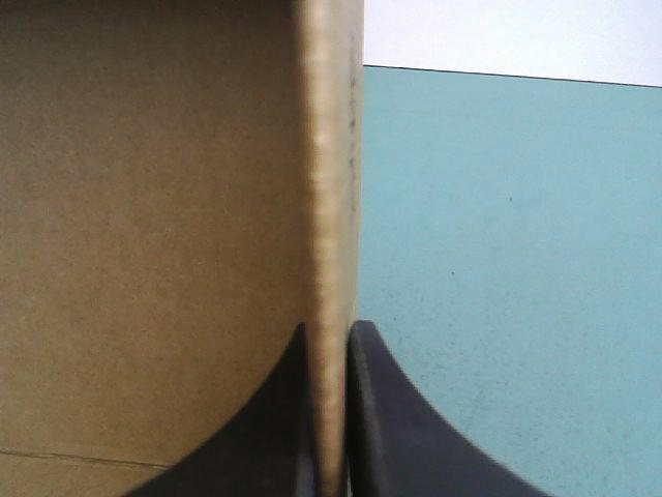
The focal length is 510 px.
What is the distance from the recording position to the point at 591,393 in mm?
377

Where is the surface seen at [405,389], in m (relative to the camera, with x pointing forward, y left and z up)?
(0.089, -0.013, -0.029)

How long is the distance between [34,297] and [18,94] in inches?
2.74

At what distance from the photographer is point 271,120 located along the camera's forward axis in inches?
6.12

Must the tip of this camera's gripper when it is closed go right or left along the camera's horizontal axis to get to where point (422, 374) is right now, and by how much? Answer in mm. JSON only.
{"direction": "right", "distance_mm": 69}

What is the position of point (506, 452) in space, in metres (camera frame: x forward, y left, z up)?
(0.362, -0.124, -0.160)

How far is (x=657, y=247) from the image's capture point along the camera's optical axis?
0.424 meters

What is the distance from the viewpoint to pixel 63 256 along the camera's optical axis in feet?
0.576

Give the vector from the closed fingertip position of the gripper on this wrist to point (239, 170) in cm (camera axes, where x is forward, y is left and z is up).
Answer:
(3.8, 3.0, 4.9)

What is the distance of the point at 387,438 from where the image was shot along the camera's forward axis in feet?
0.240

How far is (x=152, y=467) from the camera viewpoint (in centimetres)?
19.6

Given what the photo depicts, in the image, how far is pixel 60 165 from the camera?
16.7cm

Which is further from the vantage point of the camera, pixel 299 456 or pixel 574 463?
pixel 574 463

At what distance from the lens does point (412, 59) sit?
20.75 inches

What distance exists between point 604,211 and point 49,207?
42.4 centimetres

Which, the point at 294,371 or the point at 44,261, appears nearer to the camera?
the point at 294,371

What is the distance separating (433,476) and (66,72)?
0.154m

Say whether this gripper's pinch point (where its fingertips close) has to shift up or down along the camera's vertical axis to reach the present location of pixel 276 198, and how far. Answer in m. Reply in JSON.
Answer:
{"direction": "up", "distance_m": 0.041}

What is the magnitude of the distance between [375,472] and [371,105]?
1.528 feet

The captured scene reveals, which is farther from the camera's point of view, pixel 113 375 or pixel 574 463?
pixel 574 463

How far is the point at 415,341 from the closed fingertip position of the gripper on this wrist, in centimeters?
29.1

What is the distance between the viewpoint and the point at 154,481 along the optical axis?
61 mm

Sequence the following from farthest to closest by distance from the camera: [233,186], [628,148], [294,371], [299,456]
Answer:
[628,148], [233,186], [294,371], [299,456]

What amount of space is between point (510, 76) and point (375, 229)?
0.219 m

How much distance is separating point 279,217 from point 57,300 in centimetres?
8.6

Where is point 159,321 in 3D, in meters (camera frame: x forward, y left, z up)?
(0.179, 0.059, -0.034)

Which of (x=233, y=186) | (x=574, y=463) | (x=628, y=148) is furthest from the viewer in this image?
(x=628, y=148)
